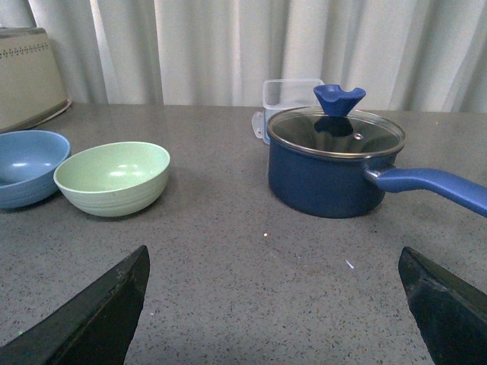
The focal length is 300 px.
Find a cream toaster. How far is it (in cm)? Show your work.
Pixel: (33, 91)
Edge pixels: (35, 27), (35, 125)
Apparent size = 125 - 27 = 98 px
Physical size ~ 21.4 cm
Distance from the camera = focal length * physical size / apparent size = 300 * 21.4 / 98 = 65.5 cm
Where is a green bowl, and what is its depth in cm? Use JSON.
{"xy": [114, 179], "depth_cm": 43.1}
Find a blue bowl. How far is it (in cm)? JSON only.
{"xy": [31, 153], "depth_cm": 46.2}
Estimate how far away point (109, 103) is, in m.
0.808
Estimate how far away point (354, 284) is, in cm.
28.5
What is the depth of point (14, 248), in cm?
32.9
